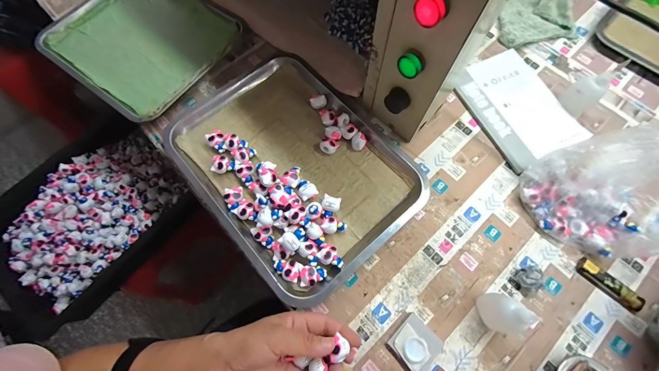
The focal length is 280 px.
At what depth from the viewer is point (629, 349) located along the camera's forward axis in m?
0.339

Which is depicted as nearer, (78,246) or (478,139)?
(478,139)

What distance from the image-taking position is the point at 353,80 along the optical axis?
0.451 m

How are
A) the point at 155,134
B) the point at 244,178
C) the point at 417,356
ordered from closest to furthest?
the point at 417,356 → the point at 244,178 → the point at 155,134

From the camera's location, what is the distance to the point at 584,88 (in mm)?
419

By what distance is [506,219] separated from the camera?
0.397 m

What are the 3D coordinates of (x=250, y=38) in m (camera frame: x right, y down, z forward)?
(-0.146, -0.270, 0.510)

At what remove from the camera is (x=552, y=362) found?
0.336 metres

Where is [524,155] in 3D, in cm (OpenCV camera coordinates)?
(29.4, -4.5, 41.7)

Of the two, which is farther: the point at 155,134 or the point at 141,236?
the point at 141,236

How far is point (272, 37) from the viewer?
0.501m

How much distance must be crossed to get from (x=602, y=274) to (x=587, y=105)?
252 millimetres

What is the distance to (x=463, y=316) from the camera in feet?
1.167

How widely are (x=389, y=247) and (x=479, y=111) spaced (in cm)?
26.8

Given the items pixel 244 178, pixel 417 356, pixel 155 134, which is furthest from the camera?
pixel 155 134

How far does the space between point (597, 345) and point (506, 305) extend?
150mm

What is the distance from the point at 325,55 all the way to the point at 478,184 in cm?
32.7

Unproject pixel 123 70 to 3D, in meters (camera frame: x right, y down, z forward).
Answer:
(-0.371, -0.208, 0.499)

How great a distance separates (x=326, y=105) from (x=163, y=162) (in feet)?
1.316

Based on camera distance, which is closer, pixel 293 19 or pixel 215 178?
pixel 215 178

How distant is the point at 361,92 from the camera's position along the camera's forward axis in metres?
0.438

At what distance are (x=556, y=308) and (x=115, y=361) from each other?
0.528 m

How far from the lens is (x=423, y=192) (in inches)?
15.19
